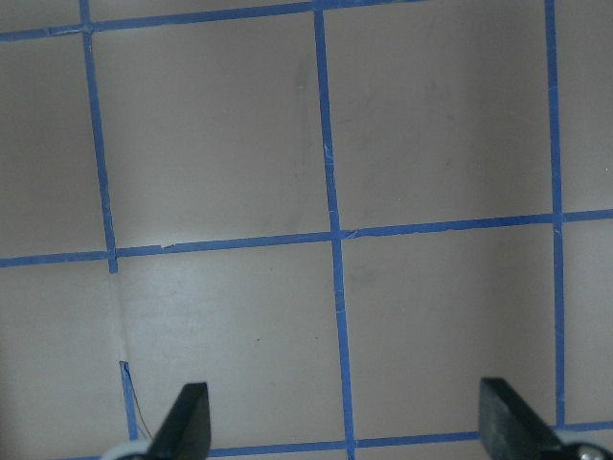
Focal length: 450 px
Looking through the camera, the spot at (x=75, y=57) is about 47 centimetres away.
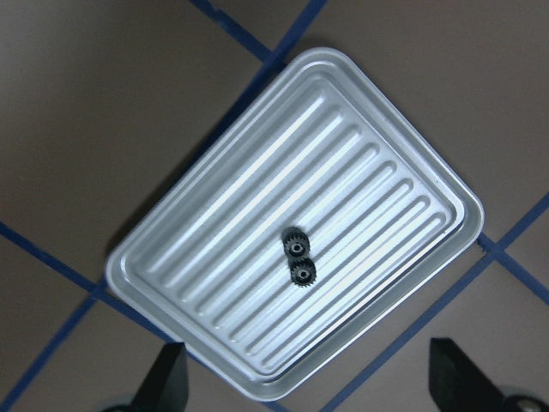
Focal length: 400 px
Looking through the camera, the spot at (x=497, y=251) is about 33 centimetres away.
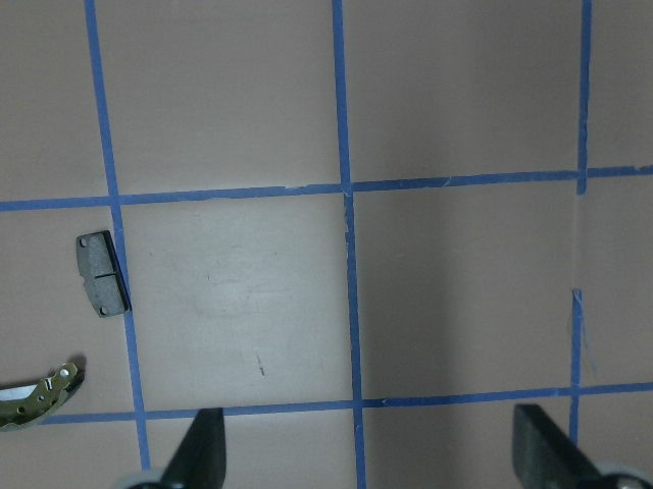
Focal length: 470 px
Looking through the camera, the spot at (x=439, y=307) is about 51 centimetres away.
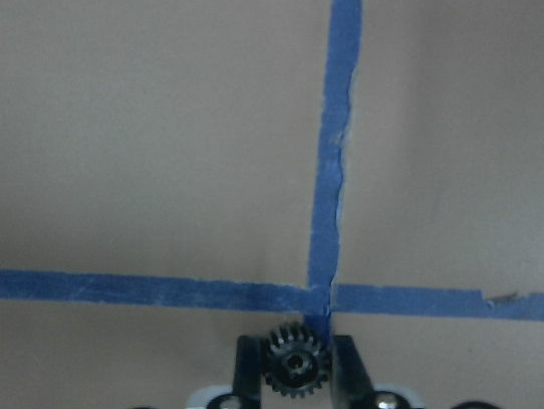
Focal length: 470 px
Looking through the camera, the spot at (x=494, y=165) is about 15 centimetres away.
